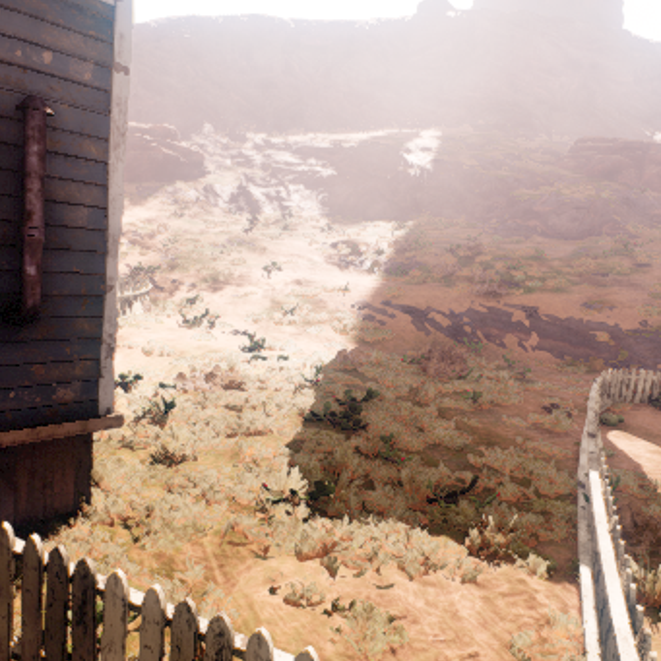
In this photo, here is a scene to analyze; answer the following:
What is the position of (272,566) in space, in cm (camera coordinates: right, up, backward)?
(-53, -221, -576)

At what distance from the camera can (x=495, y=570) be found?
6.12m

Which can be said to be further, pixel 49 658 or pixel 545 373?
pixel 545 373

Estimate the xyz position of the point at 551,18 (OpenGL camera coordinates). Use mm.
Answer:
(24520, 34311, -68263)

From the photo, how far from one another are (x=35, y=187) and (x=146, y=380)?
30.2 feet

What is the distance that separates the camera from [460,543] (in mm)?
6679

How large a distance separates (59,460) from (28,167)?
2911mm

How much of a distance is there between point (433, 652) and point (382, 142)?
158 feet

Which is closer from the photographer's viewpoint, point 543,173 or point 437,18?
point 543,173

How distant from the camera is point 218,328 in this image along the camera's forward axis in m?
20.7

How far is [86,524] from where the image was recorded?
6417 mm

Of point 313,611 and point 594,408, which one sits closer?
point 313,611

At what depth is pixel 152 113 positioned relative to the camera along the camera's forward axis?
56371mm

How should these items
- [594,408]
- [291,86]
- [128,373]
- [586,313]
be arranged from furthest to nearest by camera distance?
[291,86], [586,313], [128,373], [594,408]

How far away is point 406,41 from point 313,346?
187ft

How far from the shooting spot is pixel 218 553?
6059 millimetres

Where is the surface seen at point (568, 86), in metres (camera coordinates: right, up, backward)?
(24.21, 24.59, -62.16)

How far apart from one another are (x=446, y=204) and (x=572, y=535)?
36.2m

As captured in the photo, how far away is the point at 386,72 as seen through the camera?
64.0m

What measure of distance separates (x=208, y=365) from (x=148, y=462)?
655 cm

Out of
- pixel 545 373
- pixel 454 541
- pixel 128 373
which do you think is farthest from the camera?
pixel 545 373

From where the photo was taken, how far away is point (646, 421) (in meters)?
13.1

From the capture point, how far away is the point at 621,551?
4.60 metres
